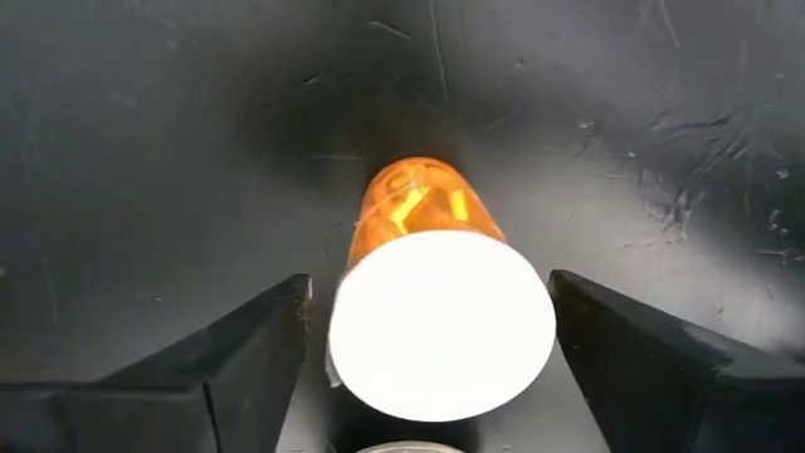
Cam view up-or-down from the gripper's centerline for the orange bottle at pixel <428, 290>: up
